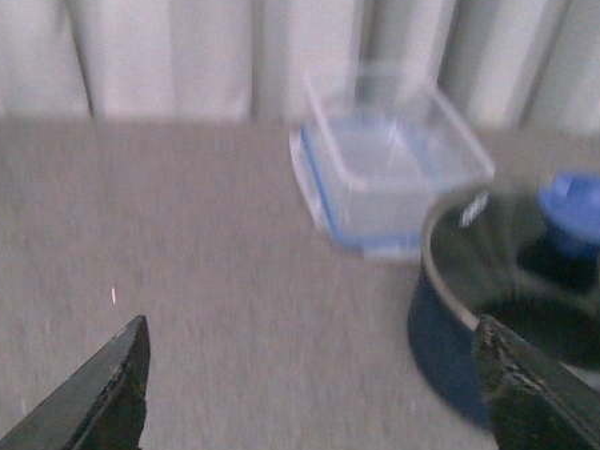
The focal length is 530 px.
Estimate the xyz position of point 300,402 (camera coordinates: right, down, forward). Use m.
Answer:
(0.000, 0.130, 0.393)

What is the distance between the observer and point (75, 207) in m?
0.568

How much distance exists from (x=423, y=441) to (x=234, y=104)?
0.417m

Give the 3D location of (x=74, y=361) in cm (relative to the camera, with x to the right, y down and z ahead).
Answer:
(-18.0, 10.9, 41.1)

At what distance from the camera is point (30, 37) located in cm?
54.5

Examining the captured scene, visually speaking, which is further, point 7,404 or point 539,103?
point 539,103

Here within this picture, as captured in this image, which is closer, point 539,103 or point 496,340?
point 496,340

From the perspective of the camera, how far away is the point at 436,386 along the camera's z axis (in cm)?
40.1

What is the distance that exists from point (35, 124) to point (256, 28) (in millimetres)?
333

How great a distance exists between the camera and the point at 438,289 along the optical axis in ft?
1.192

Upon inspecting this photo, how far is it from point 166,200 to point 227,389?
25.8 cm

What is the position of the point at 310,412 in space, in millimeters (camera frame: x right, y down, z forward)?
(7, 135, 388)

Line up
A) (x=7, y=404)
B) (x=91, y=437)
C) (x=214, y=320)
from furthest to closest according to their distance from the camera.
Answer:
(x=214, y=320) > (x=7, y=404) > (x=91, y=437)

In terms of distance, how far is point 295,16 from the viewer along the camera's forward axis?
0.567 meters

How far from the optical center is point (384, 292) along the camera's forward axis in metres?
0.487

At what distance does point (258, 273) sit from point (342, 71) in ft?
0.858

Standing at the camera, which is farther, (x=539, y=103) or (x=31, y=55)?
(x=539, y=103)

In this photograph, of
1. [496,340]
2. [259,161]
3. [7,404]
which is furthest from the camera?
[259,161]

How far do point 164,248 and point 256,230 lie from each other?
9.7 cm

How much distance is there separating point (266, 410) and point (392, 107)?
1.328 ft

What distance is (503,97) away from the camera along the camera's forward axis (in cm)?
64.4

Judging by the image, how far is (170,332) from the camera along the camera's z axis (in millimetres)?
441

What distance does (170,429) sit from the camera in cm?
37.0
